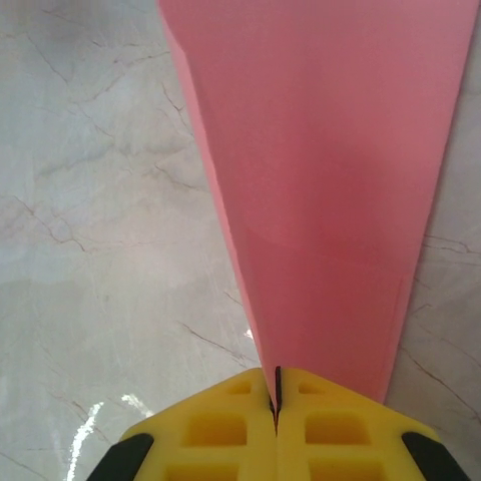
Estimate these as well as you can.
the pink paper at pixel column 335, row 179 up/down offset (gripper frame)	Up 4 centimetres
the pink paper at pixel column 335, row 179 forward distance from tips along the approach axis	3 centimetres
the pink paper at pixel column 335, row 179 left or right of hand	Right
